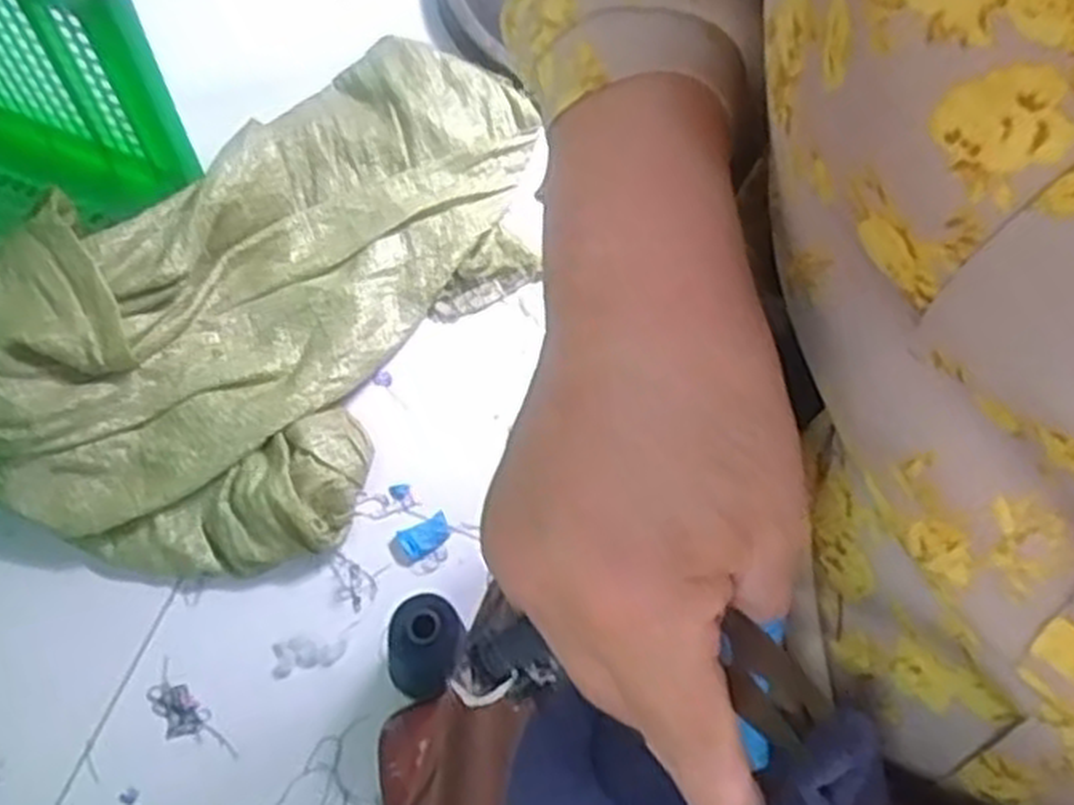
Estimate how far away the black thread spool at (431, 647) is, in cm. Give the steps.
Opposite edges: (426, 593), (426, 700)
Real size ≈ 8.0 cm
Size in pixels = 700 - 593 = 107 px
Focal length ≈ 980 px
Distance from the camera = focal length · real size / size in pixels = 980 · 8.0 / 107 = 73.3 cm
